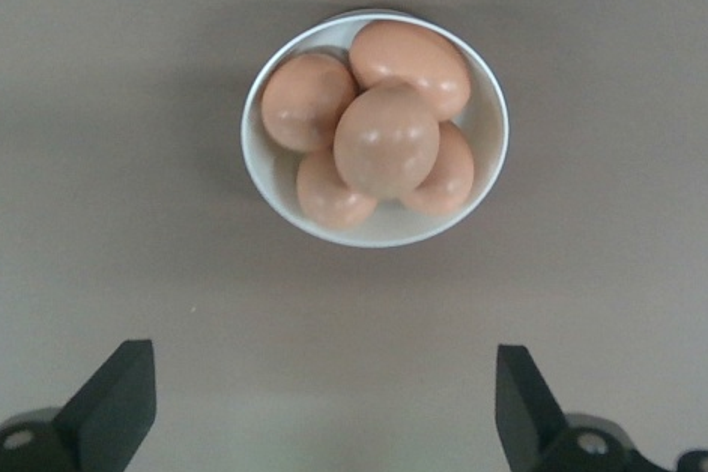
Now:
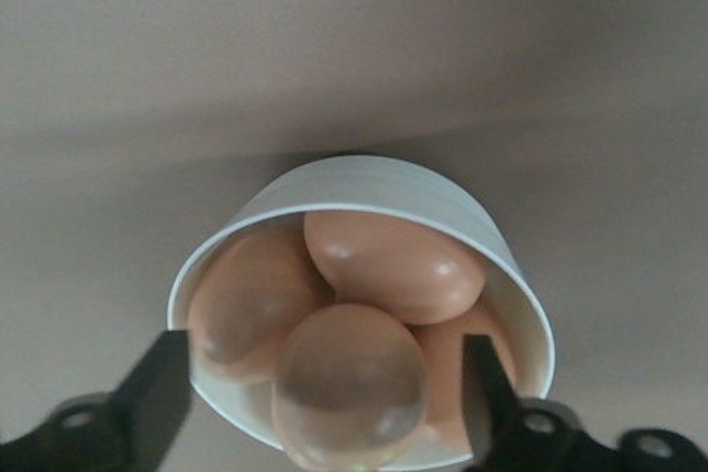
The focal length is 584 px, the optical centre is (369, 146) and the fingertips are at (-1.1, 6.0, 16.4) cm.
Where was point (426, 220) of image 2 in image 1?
[448, 37]
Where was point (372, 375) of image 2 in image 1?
[414, 135]
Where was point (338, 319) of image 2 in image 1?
[385, 94]
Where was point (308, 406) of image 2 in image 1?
[364, 157]
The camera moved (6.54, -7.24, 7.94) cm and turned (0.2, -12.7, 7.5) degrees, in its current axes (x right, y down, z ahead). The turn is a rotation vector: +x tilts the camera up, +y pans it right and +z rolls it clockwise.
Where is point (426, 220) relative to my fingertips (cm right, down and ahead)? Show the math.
Match in image 1: (448, 37)
Lens distortion: small
With the camera's turn undone = (448, 37) rotated by (-0.2, 12.7, -7.5) degrees = (570, 15)
Shift in y = 15 - 220 = -205 px
Pixels from centre = 15 - 146 = -131 px
Depth = (focal length × move down - pixels from centre × move ahead) / shift = (584 × (-7.24) - (-131) × 7.94) / (-205) = (-4228.16 - (-1040.14)) / (-205) = -3188.02 / (-205) = 15.6 cm
Right of the camera = (x - centre x) × depth / focal length = (426 - 369) × 15.6 / 584 = 1.5 cm
Down from the camera = (y - centre y) × depth / focal length = (220 - 146) × 15.6 / 584 = 2.0 cm
Offset = (right, down, depth) - fingertips = (1.5, 2.0, 15.6) - (-1.1, 6.0, 16.4) = (2.6, -4.0, -0.8) cm
If I closed now, would that point be between the fingertips? no
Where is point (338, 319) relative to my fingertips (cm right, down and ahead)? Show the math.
Match in image 1: (385, 94)
Lens distortion: small
With the camera's turn undone = (385, 94) rotated by (-0.2, 12.7, -7.5) degrees = (510, 84)
Shift in y = 84 - 319 = -235 px
Pixels from centre = 84 - 146 = -62 px
Depth = (focal length × move down - pixels from centre × move ahead) / shift = (584 × (-7.24) - (-62) × 7.94) / (-235) = (-4228.16 - (-492.28)) / (-235) = -3735.88 / (-235) = 15.9 cm
Right of the camera = (x - centre x) × depth / focal length = (338 - 369) × 15.9 / 584 = -0.8 cm
Down from the camera = (y - centre y) × depth / focal length = (319 - 146) × 15.9 / 584 = 4.7 cm
Offset = (right, down, depth) - fingertips = (-0.8, 4.7, 15.9) - (-1.1, 6.0, 16.4) = (0.3, -1.3, -0.5) cm
If I closed now, would that point be between the fingertips? maybe
